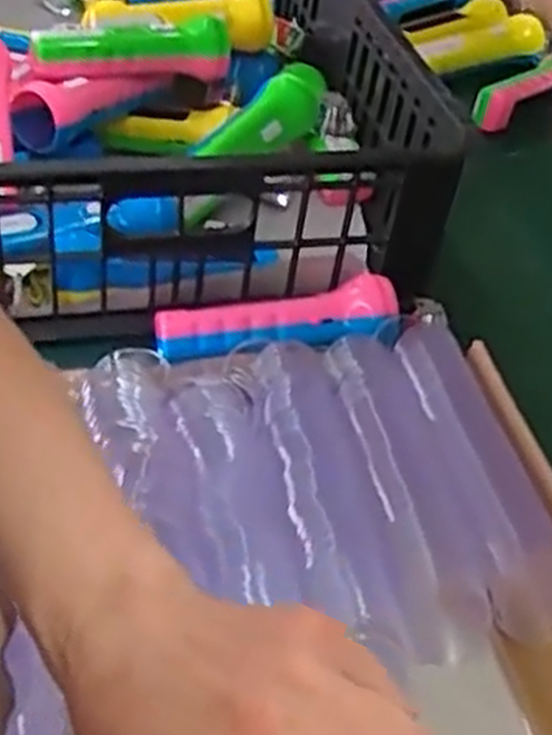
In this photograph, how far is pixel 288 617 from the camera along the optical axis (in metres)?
0.276

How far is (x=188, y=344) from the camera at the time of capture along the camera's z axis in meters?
0.584

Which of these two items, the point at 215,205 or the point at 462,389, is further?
the point at 215,205

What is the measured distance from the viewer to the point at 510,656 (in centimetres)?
47.6

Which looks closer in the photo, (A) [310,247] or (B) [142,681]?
(B) [142,681]

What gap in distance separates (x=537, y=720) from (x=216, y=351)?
275 mm

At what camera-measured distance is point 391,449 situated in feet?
1.771

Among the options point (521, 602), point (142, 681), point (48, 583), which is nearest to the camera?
point (142, 681)

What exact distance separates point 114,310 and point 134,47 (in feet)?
0.717

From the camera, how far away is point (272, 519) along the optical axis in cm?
50.0

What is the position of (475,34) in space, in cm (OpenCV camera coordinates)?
(20.5, -34.3, 96.7)

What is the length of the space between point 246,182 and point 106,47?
0.212 m

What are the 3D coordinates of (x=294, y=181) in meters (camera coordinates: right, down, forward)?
(0.011, -0.114, 0.569)

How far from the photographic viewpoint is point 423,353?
584mm

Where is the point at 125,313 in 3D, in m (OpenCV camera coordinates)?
(-0.100, -0.036, 0.611)

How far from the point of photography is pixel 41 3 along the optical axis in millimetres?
915

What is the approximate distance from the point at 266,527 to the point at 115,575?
20.8 cm

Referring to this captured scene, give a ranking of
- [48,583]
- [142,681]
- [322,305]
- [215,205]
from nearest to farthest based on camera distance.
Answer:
[142,681]
[48,583]
[322,305]
[215,205]

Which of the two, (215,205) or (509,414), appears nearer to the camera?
(509,414)

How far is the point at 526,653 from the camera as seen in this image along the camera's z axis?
1.562 ft

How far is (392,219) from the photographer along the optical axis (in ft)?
1.993

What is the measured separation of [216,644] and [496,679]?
0.246 metres

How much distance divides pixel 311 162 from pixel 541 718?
12.83 inches
